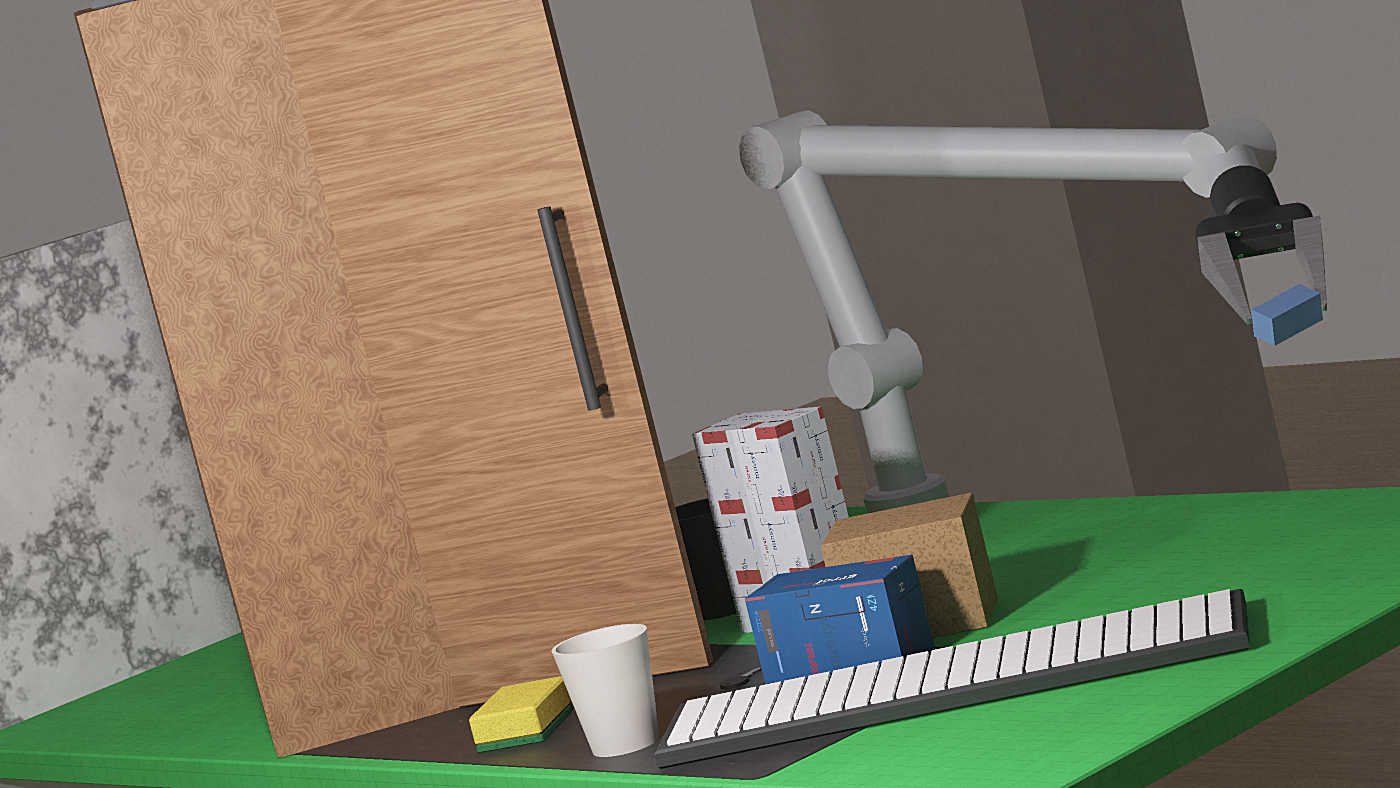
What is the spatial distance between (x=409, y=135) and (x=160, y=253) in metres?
0.223

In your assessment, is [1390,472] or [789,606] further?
[1390,472]

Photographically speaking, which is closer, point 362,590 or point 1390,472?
point 362,590

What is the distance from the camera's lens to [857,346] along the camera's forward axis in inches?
126.41

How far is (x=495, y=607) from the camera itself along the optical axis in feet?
9.579

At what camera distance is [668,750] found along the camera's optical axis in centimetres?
259.9

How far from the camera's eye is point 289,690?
2.933m

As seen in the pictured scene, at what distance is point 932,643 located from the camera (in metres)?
2.757

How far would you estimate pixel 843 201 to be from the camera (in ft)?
19.086

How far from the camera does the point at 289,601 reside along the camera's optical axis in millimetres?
2925

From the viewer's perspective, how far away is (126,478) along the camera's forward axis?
135.49 inches

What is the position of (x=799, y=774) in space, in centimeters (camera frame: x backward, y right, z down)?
(-250.1, 6.9, 26.5)

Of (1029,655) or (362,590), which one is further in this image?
(362,590)

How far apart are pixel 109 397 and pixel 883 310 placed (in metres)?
2.543

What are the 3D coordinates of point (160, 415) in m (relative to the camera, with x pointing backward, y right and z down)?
(-3.471, -0.521, 0.021)

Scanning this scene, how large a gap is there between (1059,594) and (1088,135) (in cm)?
48.5

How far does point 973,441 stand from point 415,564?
2899 millimetres
